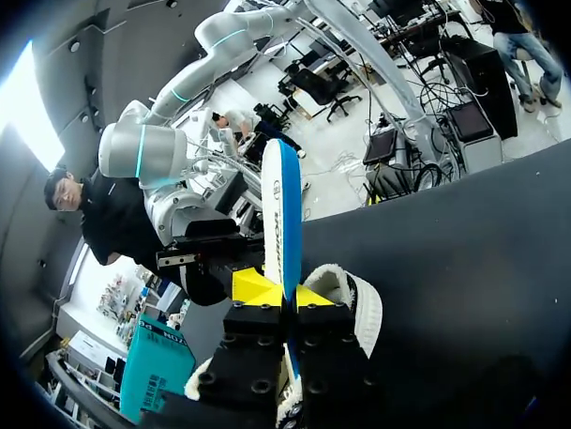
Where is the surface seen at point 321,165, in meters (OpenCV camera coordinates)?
(0.410, -0.565, 2.223)

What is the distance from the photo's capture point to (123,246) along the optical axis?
667mm

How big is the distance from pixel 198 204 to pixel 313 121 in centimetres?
388.1

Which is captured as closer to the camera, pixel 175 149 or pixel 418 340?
pixel 418 340

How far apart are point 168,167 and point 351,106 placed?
309.2 centimetres

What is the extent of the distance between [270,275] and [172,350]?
0.41 metres

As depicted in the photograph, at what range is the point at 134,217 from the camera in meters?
0.69

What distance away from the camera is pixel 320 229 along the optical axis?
0.30m

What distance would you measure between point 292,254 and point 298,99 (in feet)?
13.64

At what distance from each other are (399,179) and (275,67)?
237.30 inches

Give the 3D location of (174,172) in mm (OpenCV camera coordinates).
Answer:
(-182, -69, 285)

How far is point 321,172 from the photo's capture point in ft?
6.94

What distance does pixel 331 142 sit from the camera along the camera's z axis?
2.40m

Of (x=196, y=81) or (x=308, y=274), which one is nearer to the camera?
(x=308, y=274)

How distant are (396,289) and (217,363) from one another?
163mm

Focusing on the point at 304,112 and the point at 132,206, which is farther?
the point at 304,112

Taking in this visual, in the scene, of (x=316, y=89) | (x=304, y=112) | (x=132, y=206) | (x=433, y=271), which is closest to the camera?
(x=433, y=271)

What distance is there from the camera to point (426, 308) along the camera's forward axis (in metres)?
0.12

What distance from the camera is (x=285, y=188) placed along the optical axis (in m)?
0.10

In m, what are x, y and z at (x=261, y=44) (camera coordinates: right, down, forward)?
(-0.771, -5.077, 4.283)

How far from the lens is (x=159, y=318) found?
3020mm

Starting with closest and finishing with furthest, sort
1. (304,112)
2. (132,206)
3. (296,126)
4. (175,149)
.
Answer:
(175,149), (132,206), (304,112), (296,126)

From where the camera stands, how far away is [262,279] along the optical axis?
138 millimetres
